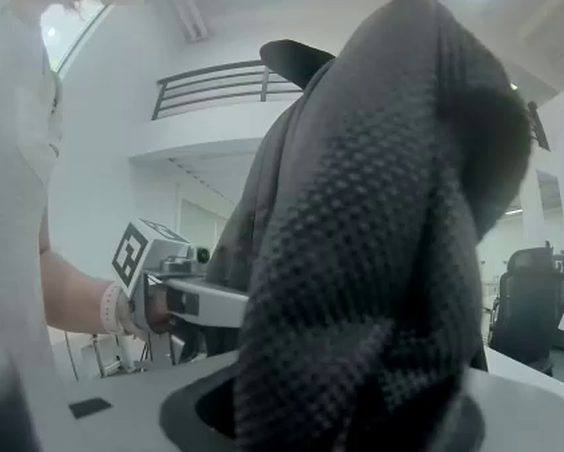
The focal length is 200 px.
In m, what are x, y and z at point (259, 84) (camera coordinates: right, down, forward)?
(-0.342, -1.792, 2.351)

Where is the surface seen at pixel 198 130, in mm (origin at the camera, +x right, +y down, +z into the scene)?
(-958, -1062, 2162)

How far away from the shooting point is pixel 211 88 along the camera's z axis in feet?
8.002

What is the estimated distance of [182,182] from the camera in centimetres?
339.9

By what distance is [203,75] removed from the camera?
250.1 centimetres

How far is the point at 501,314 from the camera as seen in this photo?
70.8 centimetres

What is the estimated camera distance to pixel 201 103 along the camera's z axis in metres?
2.448

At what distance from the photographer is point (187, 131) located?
218.5 cm

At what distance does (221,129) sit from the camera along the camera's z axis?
2115 millimetres

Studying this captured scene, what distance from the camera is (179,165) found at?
321.2 centimetres

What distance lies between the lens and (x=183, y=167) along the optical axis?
3.312 m

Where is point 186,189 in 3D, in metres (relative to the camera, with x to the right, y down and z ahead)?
(-1.692, -0.650, 3.512)
